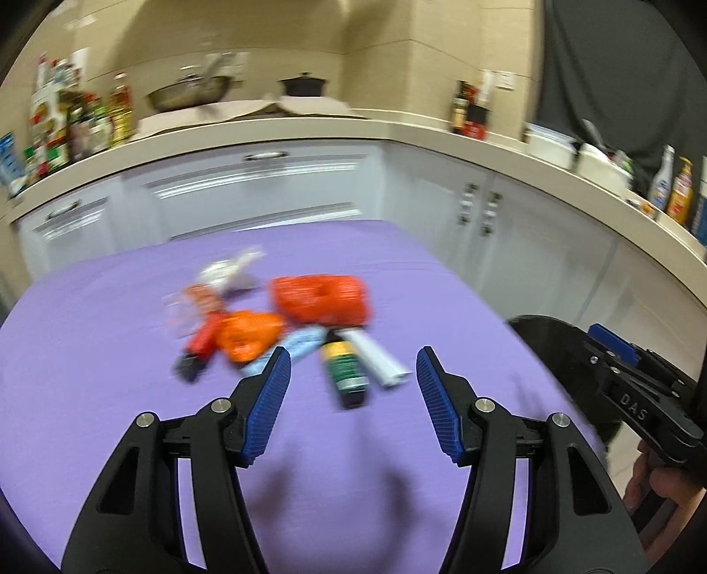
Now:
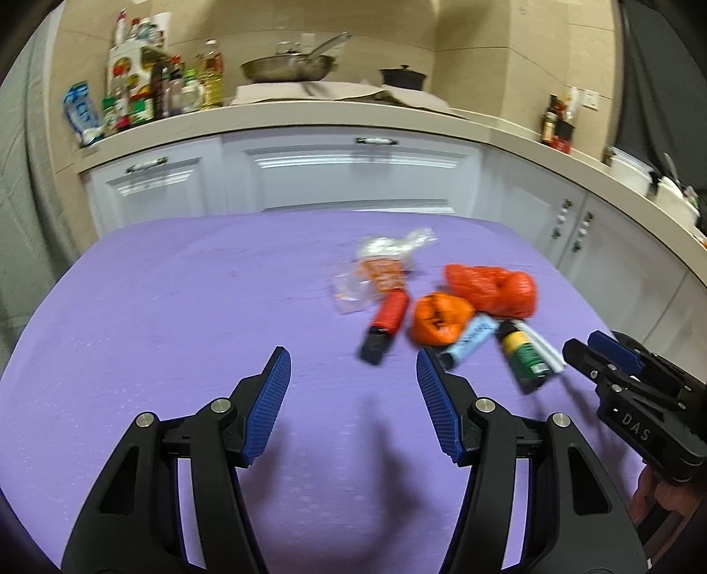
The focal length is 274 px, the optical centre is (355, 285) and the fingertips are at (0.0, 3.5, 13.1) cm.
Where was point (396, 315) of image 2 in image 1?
[207, 336]
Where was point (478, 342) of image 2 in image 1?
[296, 355]
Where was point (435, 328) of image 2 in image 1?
[235, 347]
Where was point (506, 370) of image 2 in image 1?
[325, 385]
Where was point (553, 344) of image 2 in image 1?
[392, 351]
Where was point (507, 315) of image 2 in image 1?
[336, 324]
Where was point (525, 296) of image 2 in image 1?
[350, 302]
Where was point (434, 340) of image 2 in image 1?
[234, 358]
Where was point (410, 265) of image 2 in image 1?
[247, 283]
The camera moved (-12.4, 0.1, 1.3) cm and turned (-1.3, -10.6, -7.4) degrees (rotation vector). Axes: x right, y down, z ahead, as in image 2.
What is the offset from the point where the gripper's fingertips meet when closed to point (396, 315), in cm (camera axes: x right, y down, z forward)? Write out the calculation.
Same point in image 1: (207, 336)
Lens distortion: too large to triangulate
Depth ≈ 21.6 cm
Right of the camera = (x − centre x) × depth / focal length = (396 − 355) × 21.6 / 274 = 3.2 cm
Down from the camera = (y − centre y) × depth / focal length = (315 − 285) × 21.6 / 274 = 2.4 cm
Offset = (right, down, depth) − fingertips = (3.2, 2.4, 21.6) − (0.0, 3.5, 13.1) = (3.2, -1.1, 8.5) cm
Between the fingers? no
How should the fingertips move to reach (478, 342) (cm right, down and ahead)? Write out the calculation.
Same point in image 1: (296, 355)
Lens distortion: too large to triangulate
Depth ≈ 21.5 cm
Right of the camera ≈ 10.6 cm
Down from the camera ≈ 4.9 cm
Offset = (right, down, depth) − fingertips = (10.6, 4.9, 21.5) − (0.0, 3.5, 13.1) = (10.6, 1.4, 8.4) cm
Between the fingers? no
